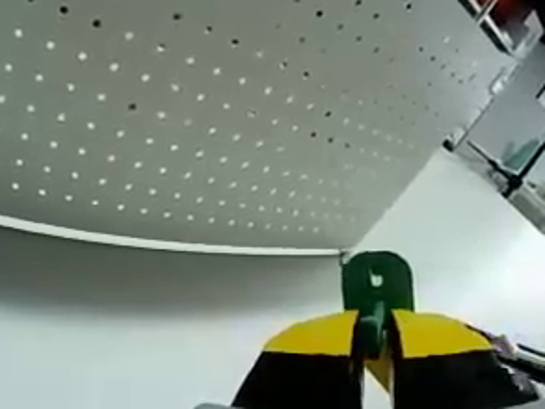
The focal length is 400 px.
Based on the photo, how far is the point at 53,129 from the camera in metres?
0.27

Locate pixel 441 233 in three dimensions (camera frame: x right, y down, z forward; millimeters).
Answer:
(401, 79, 889)

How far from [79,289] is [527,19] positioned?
507.7cm

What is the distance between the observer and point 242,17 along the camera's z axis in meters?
0.26

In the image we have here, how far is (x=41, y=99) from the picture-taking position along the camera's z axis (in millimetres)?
247

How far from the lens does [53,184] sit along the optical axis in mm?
303

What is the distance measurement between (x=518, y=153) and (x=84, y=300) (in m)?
2.15

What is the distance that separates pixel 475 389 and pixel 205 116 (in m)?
0.29

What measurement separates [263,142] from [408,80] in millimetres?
168

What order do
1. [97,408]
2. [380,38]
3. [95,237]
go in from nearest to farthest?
[97,408] → [380,38] → [95,237]

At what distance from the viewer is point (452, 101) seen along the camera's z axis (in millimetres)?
441

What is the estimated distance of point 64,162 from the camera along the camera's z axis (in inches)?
11.53

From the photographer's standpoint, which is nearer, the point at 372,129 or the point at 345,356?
the point at 345,356

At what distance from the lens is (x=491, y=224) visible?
1211 millimetres

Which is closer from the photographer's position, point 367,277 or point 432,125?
point 367,277

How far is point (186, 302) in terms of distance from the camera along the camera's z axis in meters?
0.38

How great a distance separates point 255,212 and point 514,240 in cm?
115.7

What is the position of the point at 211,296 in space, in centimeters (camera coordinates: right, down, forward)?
(-6.6, 9.6, 40.3)

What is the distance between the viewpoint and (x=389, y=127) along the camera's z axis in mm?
423

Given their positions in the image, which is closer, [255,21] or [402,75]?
[255,21]

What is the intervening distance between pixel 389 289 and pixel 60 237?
12.84 inches

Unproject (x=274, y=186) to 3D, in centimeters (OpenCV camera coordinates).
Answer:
(0.2, -1.8, 41.8)

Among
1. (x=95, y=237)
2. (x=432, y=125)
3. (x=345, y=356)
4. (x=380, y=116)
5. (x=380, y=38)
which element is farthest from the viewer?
(x=432, y=125)
